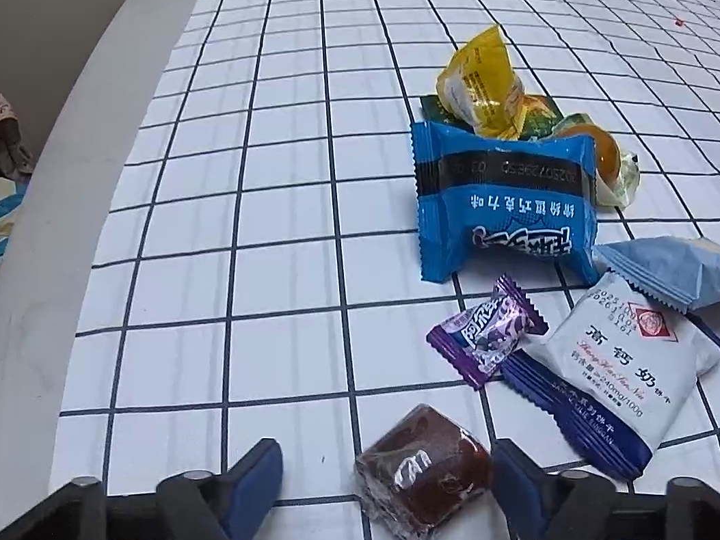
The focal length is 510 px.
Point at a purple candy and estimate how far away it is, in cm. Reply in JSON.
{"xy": [487, 331], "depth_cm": 18.7}
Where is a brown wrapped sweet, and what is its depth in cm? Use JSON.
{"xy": [424, 479], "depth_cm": 14.3}
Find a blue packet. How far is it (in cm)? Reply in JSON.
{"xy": [504, 199], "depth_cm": 18.9}
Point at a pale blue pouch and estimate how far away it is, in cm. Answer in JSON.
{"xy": [685, 272], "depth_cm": 16.9}
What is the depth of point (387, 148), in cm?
26.0
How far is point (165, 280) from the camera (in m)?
0.211
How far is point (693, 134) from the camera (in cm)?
28.5
